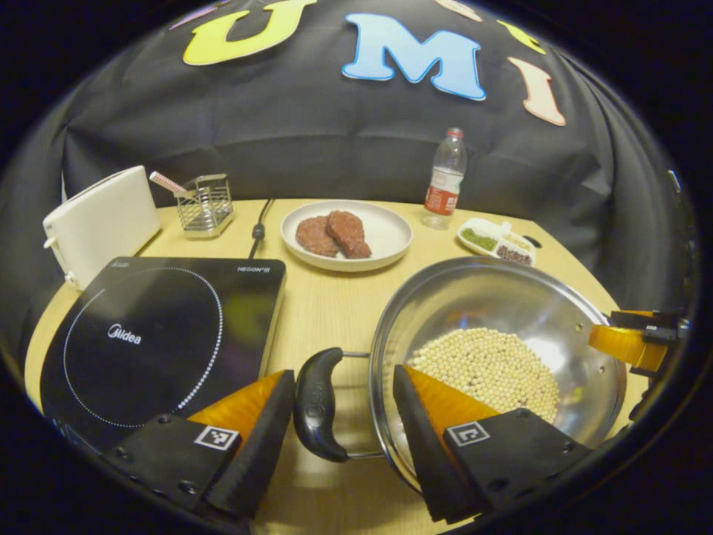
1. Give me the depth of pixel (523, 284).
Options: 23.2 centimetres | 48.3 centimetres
23.2 centimetres
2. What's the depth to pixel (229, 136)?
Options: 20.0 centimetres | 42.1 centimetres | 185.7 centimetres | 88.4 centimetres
42.1 centimetres
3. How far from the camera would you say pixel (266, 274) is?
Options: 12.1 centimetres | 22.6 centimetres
22.6 centimetres
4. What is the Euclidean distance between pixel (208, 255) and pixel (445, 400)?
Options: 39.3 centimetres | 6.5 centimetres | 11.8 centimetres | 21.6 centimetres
39.3 centimetres
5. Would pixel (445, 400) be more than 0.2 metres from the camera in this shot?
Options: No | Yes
No
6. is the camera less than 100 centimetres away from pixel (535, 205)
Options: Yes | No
Yes
